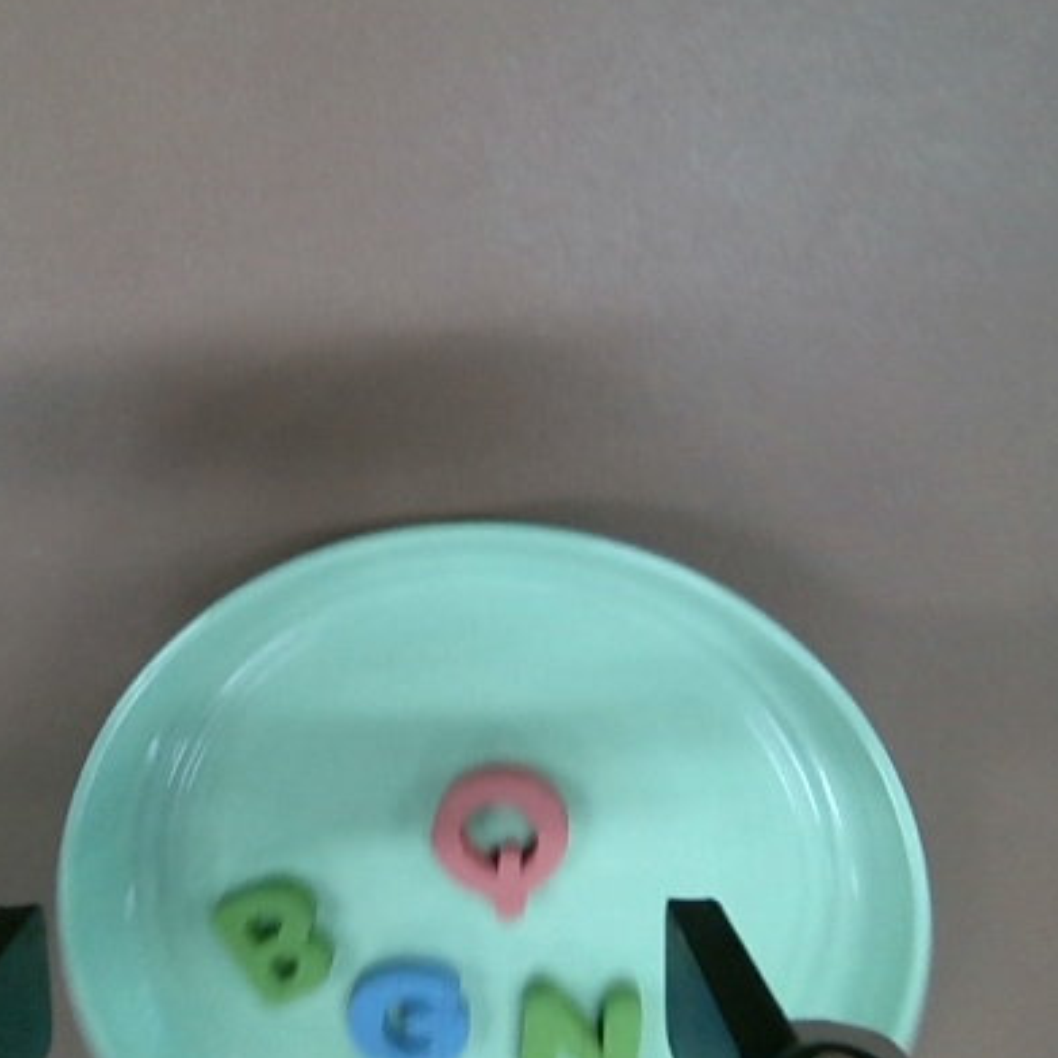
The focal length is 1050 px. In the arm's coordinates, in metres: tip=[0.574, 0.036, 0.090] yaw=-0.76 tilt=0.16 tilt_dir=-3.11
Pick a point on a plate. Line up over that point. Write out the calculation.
Plate: pixel (745, 699)
Spot straight below the gripper: (416, 707)
Offset right in the picture ≈ 0.074 m
Offset up in the picture ≈ 0.006 m
Picture right, in the arm's axes = (cos(yaw), sin(yaw)) = (cos(-0.76), sin(-0.76)) = (0.725, -0.689)
Picture up, in the arm's axes = (-sin(yaw), cos(yaw)) = (0.689, 0.725)
Move = offset right · picture right + offset up · picture up = 0.074 · (0.725, -0.689) + 0.006 · (0.689, 0.725) = (0.058, -0.047) m
Target = tip + move = (0.574, 0.036) + (0.058, -0.047) = (0.632, -0.011) m
Distance to move = √(0.058² + (-0.047)²) = 0.075 m
Lined up to begin with (within 0.02 m)? 0.075 ≥ 0.02, so no
